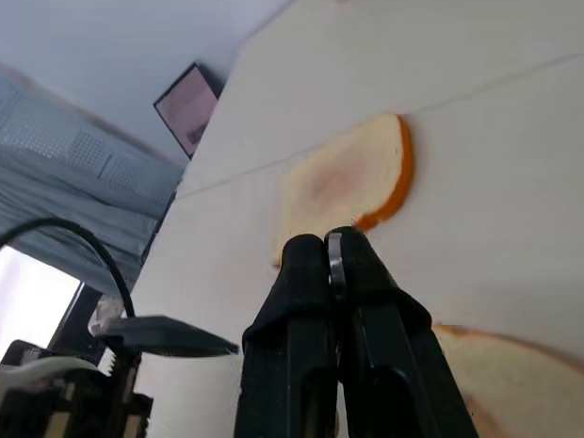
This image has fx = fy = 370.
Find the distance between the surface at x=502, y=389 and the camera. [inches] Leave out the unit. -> 6.0
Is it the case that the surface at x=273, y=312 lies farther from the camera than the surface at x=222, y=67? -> no
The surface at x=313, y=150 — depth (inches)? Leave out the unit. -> 14.9
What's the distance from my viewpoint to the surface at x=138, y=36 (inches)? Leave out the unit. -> 35.2
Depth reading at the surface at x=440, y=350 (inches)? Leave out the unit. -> 2.4
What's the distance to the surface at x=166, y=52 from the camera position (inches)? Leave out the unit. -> 36.2
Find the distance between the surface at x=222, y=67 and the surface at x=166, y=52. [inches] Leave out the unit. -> 5.9
